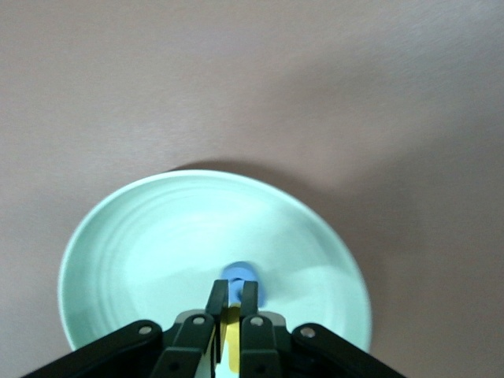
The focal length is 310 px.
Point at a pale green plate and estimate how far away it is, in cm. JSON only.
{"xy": [146, 255], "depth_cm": 21.1}
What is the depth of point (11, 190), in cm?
21.4
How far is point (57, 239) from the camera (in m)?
0.22
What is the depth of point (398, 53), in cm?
17.0
